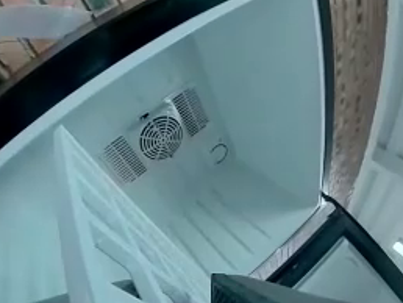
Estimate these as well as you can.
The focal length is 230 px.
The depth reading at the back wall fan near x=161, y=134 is 40.2cm.
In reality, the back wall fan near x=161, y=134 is 8.0cm wide.
